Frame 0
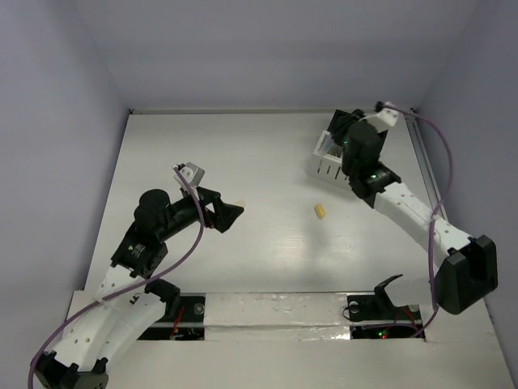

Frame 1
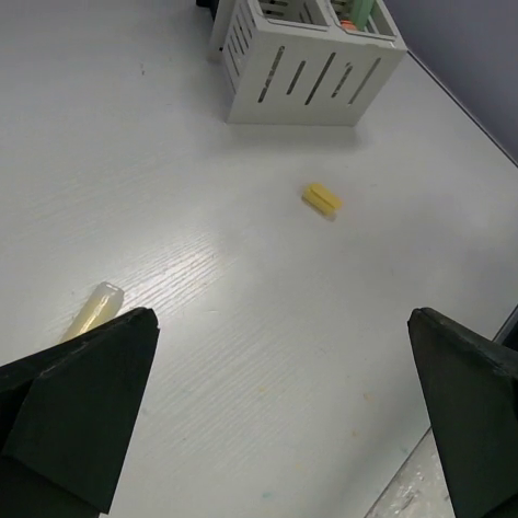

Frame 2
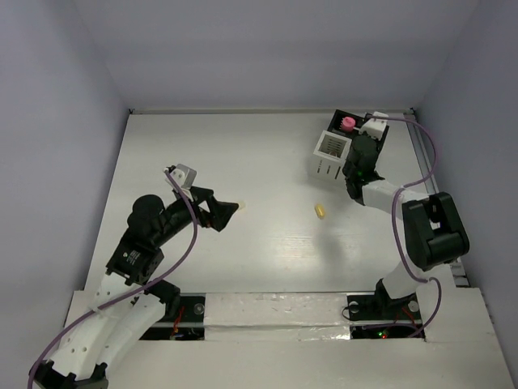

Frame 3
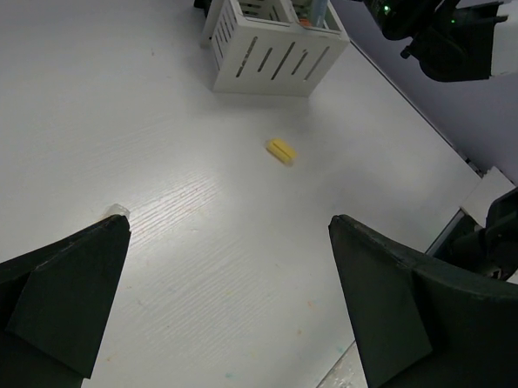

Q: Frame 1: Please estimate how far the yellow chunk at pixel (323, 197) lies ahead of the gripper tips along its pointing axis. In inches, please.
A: 11.6
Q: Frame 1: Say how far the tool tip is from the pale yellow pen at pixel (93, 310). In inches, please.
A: 10.2
